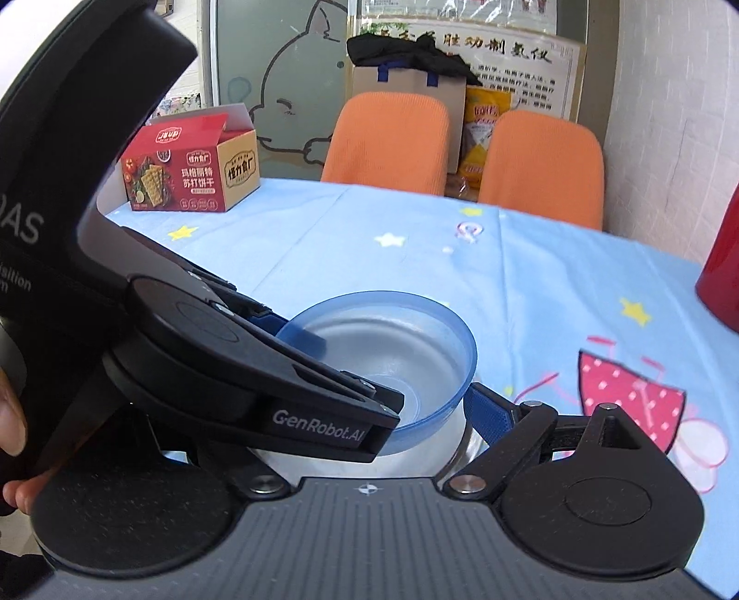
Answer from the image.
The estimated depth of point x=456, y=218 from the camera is 48.8 centimetres.
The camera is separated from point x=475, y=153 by 116.4 centimetres.
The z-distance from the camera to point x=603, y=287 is 35.5 centimetres.
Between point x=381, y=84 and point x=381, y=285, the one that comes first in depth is point x=381, y=285.
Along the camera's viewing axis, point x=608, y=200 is 102.1 centimetres out.
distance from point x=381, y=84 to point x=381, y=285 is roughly 105.8 centimetres
